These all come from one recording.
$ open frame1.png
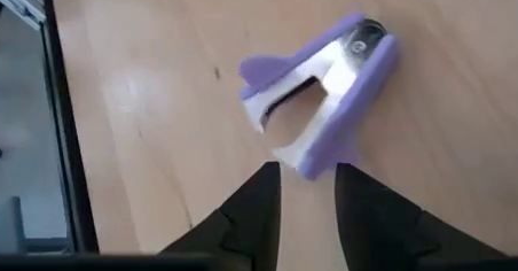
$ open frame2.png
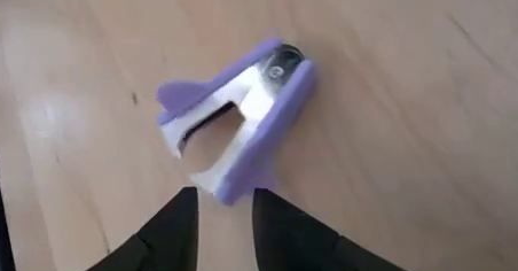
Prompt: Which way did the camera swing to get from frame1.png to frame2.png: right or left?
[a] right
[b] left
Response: [a]

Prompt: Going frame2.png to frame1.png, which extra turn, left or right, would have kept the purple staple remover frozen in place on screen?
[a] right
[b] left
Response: [a]

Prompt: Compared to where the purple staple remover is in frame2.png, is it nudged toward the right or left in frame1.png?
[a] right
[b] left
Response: [a]

